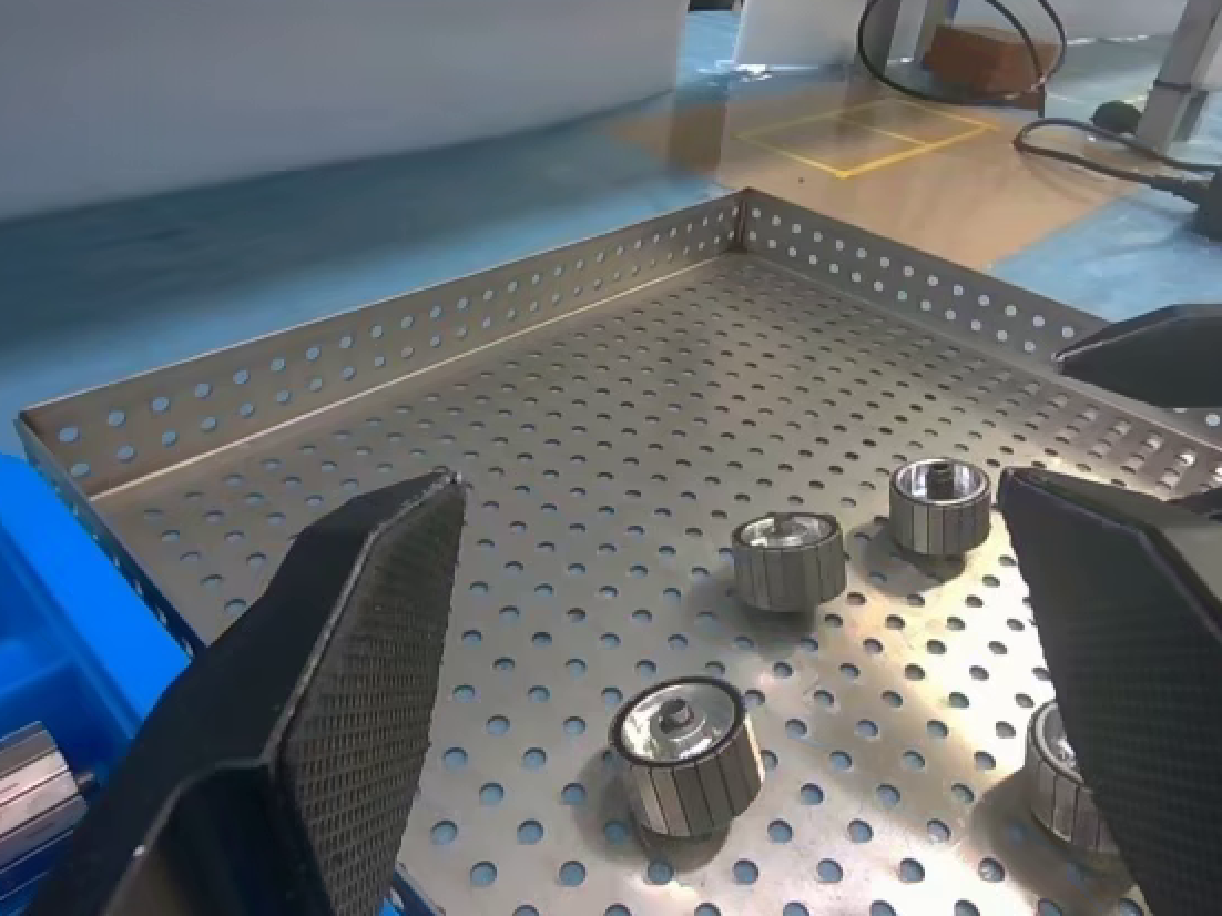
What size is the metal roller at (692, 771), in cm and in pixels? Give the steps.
True size ≈ 3.7 cm
Opposite edges: (665, 684), (711, 830)
Size in pixels = √((711 − 665)² + (830 − 684)²) = 153 px
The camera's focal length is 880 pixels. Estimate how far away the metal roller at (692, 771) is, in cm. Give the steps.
Distance = focal length × true size ÷ size in pixels = 880 × 3.7 ÷ 153 = 21.3 cm
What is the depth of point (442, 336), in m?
0.393
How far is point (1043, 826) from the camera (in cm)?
22.6
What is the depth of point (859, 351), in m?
0.445
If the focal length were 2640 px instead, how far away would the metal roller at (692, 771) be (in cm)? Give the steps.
Distance = focal length × true size ÷ size in pixels = 2640 × 3.7 ÷ 153 = 63.8 cm
